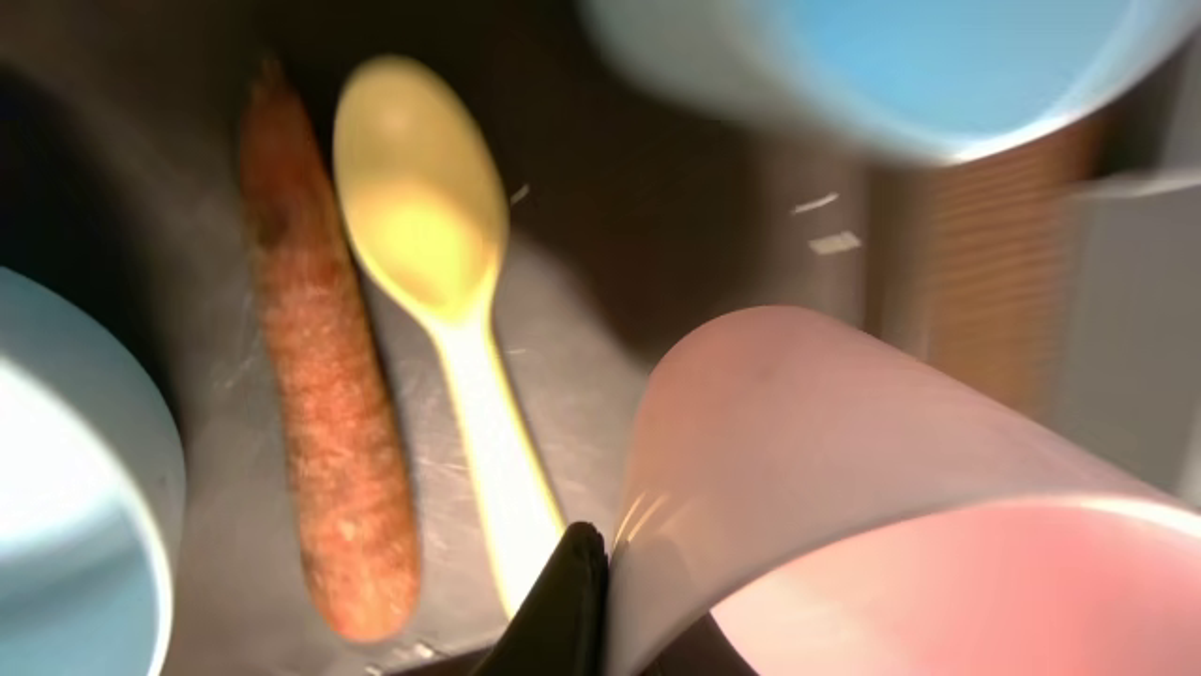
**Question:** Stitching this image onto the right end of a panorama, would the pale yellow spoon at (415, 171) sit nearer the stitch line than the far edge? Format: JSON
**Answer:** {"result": "yes"}

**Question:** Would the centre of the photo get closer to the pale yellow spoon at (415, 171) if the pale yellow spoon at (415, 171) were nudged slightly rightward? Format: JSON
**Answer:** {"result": "yes"}

